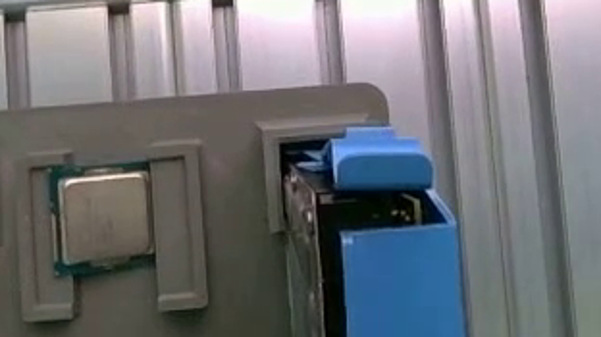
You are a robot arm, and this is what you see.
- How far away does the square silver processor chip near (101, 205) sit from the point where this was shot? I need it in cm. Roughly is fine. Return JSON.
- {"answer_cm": 27}
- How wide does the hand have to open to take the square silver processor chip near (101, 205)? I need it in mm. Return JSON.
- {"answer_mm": 31}
